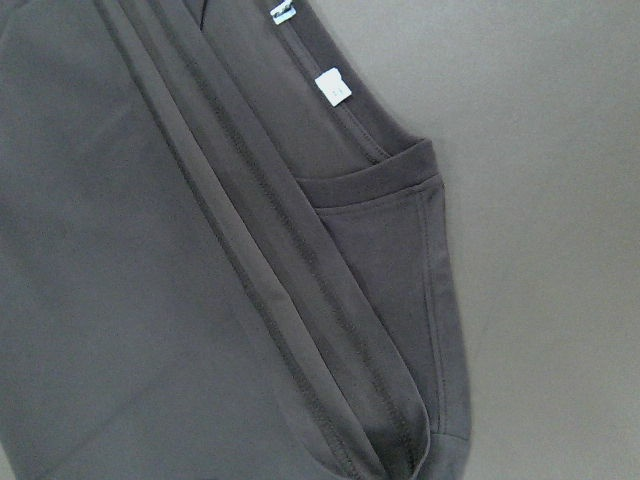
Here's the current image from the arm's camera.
point (585, 146) depth value: 216 mm
point (559, 40) depth from viewpoint: 218 mm
point-to-point distance point (428, 58)–point (559, 40): 61 mm
